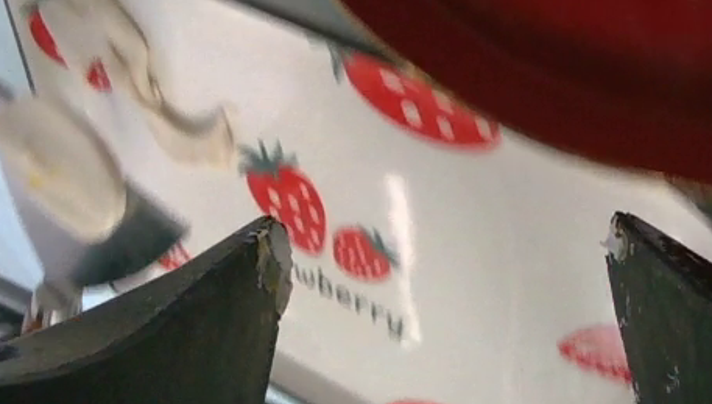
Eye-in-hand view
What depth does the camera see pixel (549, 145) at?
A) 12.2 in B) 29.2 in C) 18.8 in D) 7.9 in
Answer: D
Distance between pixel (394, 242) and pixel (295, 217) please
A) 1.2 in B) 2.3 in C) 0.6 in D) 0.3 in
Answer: B
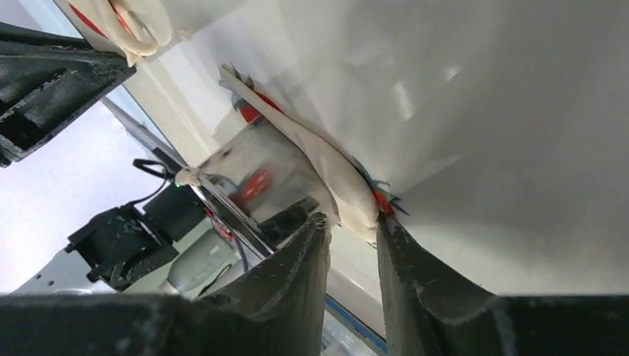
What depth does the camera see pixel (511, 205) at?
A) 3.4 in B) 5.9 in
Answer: A
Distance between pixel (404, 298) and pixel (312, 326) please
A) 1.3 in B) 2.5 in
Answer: A
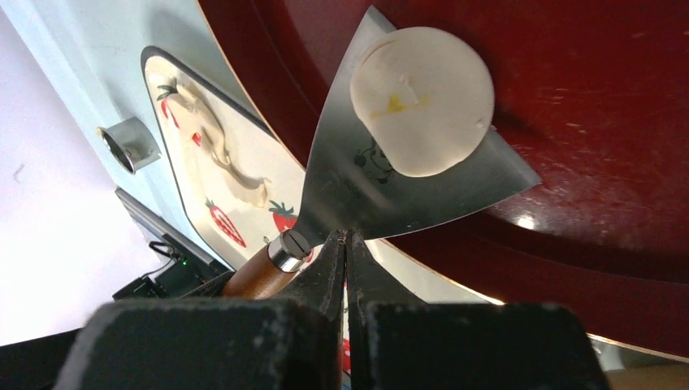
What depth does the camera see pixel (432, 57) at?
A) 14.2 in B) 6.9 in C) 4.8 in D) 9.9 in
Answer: C
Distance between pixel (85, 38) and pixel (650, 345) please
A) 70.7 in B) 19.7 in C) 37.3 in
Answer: B
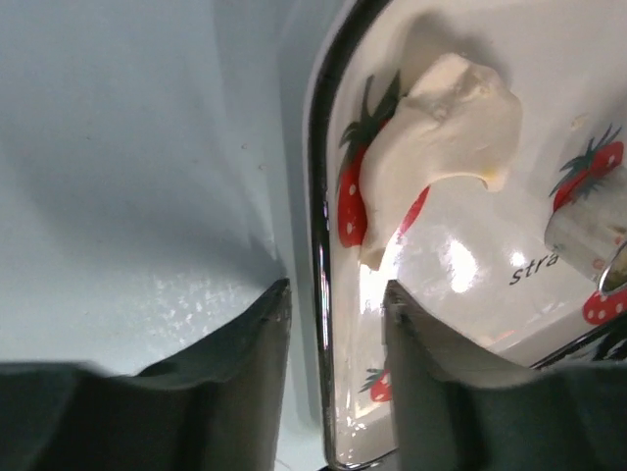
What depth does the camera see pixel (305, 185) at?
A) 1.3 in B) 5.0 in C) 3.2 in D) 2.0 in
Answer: B
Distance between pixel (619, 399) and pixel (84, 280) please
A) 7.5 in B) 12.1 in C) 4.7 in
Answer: C
